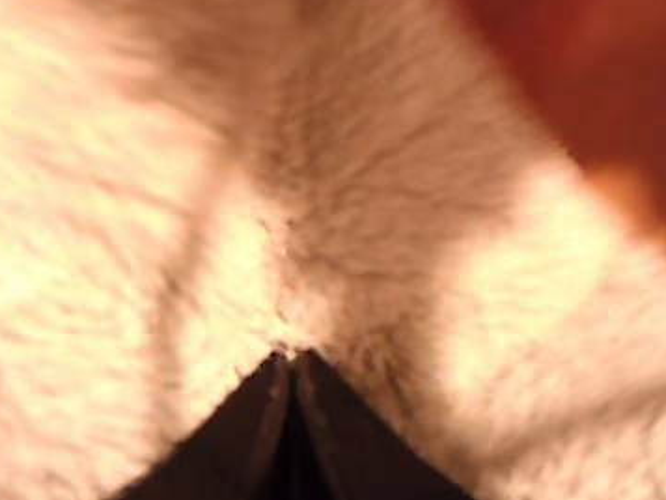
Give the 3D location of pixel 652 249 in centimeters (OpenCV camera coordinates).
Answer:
(6.8, 0.0, 18.6)

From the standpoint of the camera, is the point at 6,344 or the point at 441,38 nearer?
the point at 6,344

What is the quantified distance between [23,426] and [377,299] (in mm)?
66

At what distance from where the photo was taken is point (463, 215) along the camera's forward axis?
0.549ft

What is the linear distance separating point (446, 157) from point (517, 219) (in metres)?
0.019

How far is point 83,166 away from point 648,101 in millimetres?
127

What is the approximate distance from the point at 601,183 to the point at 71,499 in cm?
12.3

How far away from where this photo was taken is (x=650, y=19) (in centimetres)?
20.2

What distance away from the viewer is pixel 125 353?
141mm

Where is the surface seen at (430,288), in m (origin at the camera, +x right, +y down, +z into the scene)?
(0.018, 0.007, 0.163)

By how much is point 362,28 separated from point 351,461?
0.099m

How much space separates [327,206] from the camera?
159 mm

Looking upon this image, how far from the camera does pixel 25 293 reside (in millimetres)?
137

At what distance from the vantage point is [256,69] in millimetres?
157

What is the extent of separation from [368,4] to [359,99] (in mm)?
21

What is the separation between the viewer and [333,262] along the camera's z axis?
0.158m

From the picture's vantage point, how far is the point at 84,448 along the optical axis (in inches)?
5.34

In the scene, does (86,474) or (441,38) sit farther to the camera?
(441,38)

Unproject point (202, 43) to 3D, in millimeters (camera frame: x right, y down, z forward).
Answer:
(-24, -38, 154)

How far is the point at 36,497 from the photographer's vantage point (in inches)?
5.18
